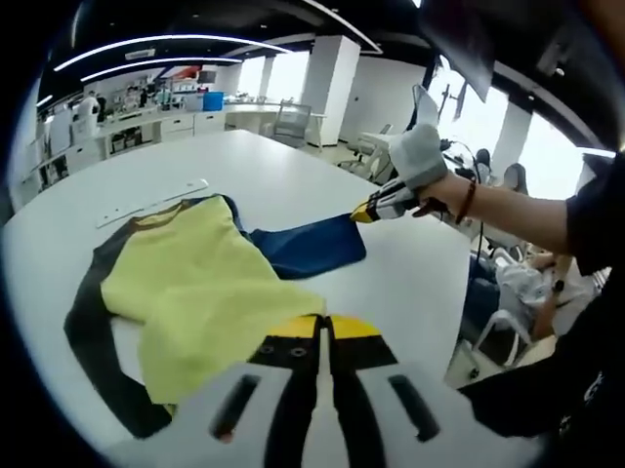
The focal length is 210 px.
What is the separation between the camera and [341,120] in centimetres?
422.3

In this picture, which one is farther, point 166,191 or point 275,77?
point 275,77

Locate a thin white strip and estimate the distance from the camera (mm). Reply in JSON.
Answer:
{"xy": [146, 200], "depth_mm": 332}

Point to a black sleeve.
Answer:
[83, 327]

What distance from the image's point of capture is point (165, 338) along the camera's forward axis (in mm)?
142

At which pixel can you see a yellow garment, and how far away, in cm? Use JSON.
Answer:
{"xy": [195, 292], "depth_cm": 20.2}

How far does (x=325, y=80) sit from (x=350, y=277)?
14.434 ft

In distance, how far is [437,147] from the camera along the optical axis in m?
0.20

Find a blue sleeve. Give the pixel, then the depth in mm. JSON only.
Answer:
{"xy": [308, 249], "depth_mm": 315}

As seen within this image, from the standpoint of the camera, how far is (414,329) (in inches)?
9.20

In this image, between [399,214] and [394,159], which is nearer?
[394,159]

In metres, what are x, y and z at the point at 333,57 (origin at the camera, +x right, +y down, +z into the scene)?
(0.247, -3.483, 3.062)

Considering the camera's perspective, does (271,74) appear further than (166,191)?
Yes

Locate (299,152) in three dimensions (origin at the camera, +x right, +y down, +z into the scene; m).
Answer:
(-0.086, -0.302, 0.765)

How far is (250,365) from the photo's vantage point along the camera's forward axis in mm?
63

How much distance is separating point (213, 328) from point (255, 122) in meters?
3.31

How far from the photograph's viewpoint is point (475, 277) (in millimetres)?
678

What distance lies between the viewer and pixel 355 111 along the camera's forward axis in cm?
435.7

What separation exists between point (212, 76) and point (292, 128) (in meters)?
3.46

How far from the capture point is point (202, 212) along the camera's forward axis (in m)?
0.32

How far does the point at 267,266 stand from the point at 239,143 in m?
0.69

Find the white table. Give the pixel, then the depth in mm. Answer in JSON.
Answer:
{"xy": [410, 292], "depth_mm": 289}
